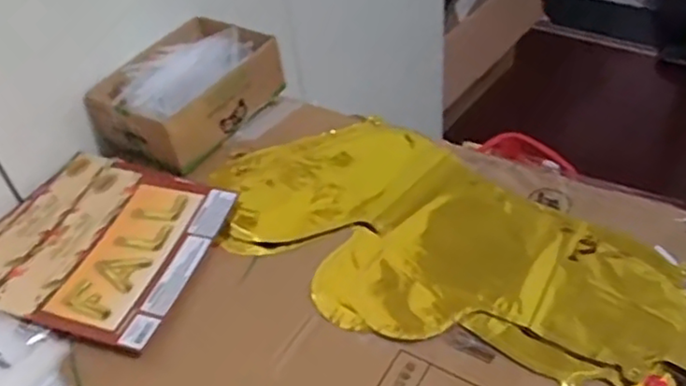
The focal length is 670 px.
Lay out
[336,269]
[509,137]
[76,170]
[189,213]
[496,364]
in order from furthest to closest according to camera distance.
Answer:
[509,137] > [76,170] > [189,213] > [336,269] > [496,364]

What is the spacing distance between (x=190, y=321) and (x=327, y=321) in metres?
0.117

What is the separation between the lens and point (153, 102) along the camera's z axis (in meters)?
0.726

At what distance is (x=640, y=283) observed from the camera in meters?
0.551

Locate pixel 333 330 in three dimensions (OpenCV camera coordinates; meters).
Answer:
(-0.008, 0.111, 0.535)

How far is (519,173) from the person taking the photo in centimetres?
65.3

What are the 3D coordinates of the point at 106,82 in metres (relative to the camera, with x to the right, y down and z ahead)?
(-0.259, -0.121, 0.722)

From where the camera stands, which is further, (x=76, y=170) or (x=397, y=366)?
(x=76, y=170)

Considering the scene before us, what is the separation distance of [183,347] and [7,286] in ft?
0.593

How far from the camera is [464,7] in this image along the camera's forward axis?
1.998 meters

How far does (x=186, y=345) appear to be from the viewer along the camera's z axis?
0.536 meters

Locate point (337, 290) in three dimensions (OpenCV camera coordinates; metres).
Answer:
(-0.005, 0.082, 0.558)

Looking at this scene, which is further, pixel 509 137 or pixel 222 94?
pixel 509 137

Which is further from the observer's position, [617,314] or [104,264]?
[104,264]

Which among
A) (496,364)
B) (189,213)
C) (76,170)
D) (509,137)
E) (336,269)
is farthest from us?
(509,137)

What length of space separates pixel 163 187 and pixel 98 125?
0.128 m

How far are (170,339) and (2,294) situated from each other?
165 millimetres

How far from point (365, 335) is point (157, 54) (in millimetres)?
424

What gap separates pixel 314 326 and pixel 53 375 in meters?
0.211

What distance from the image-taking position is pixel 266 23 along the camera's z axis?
3.858ft

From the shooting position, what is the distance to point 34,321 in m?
0.550

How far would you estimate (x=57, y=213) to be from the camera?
66.0cm

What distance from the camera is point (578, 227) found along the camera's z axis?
0.592 metres
